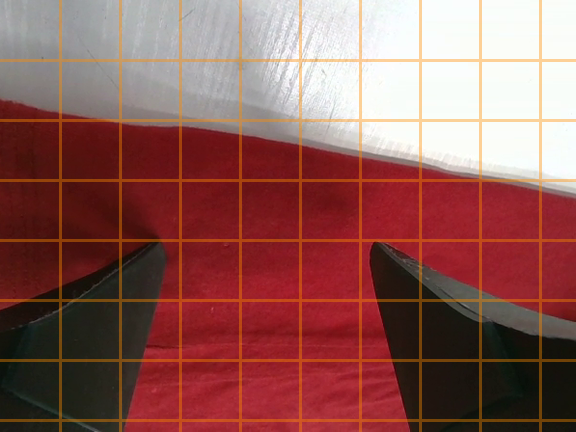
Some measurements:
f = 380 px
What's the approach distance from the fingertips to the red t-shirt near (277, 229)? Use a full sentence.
Only counting the approach direction, the red t-shirt near (277, 229) is forward of the fingertip plane by 1 cm.
